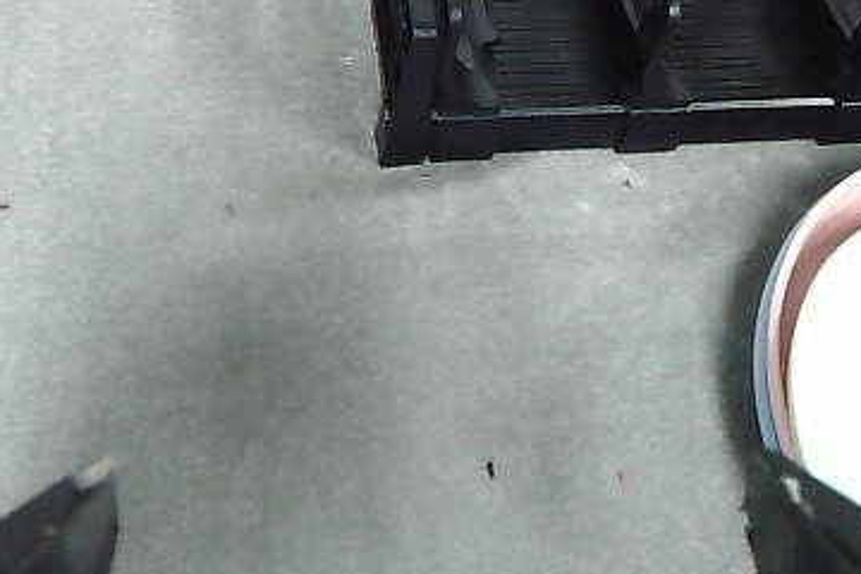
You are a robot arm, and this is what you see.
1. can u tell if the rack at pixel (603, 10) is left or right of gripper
right
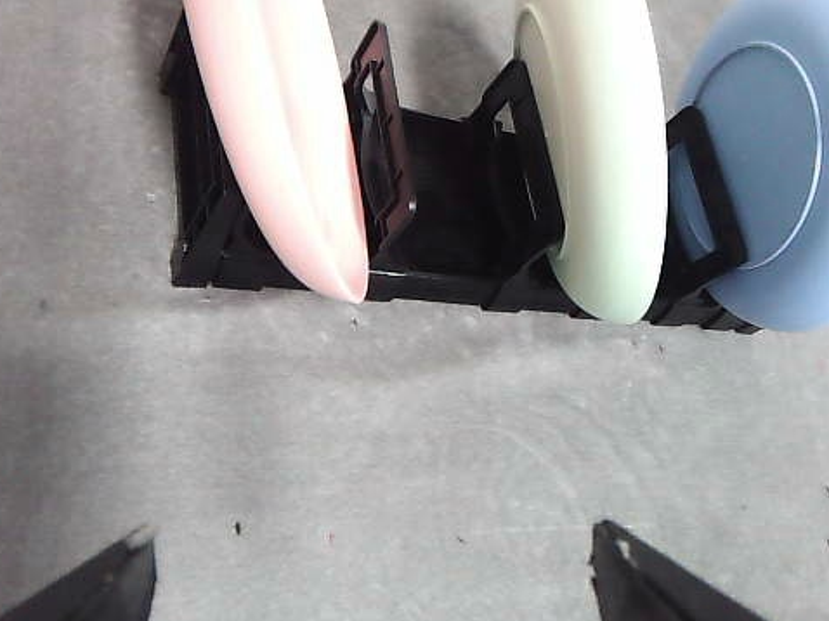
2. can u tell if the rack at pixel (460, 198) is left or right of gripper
right
